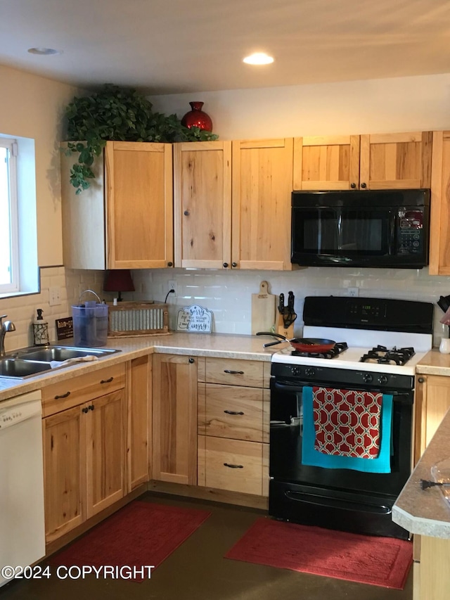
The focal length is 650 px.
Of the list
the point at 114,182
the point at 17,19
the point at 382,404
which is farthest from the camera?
the point at 114,182

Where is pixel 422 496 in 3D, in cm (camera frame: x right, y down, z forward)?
(51, 51, 168)

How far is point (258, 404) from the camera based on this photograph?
368 centimetres

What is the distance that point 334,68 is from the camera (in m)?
3.63

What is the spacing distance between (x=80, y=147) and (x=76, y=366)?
1.42m

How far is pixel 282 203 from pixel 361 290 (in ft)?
2.42

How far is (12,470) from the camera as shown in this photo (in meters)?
2.81

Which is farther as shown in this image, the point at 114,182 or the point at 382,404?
the point at 114,182

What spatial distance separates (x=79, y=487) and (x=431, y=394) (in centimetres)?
185

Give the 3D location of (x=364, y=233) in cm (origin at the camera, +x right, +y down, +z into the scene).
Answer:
(78, -37, 366)

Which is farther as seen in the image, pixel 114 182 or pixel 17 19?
pixel 114 182

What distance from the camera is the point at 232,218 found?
3.99 meters

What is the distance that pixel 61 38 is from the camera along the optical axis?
3.07 metres

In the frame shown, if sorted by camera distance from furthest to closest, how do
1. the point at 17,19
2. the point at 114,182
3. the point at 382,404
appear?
the point at 114,182 > the point at 382,404 > the point at 17,19

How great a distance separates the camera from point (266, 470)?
3672mm

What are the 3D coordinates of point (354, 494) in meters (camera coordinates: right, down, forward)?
(0.68, 1.02, 3.46)

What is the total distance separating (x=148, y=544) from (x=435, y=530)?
2.11m

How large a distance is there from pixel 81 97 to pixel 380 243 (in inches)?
82.3

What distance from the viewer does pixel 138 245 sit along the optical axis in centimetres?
408

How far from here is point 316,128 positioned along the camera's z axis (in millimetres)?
4055

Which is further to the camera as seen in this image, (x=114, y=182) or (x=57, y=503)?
(x=114, y=182)

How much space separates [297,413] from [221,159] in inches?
62.8

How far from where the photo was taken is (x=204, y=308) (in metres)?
4.43
